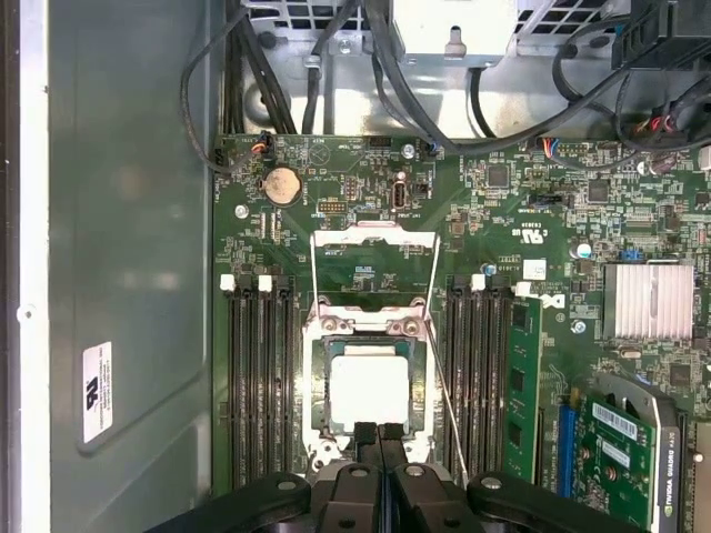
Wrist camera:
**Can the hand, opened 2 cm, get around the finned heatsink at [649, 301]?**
No.

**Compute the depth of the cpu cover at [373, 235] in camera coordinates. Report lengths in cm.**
Around 25.2 cm.

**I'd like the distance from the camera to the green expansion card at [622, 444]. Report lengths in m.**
Maybe 0.201 m.

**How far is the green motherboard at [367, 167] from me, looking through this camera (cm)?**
Approximately 25.1 cm.

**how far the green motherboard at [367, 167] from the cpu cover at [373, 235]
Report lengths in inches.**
They're about 1.6 in apart.

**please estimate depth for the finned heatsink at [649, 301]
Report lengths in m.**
0.244 m from the camera.

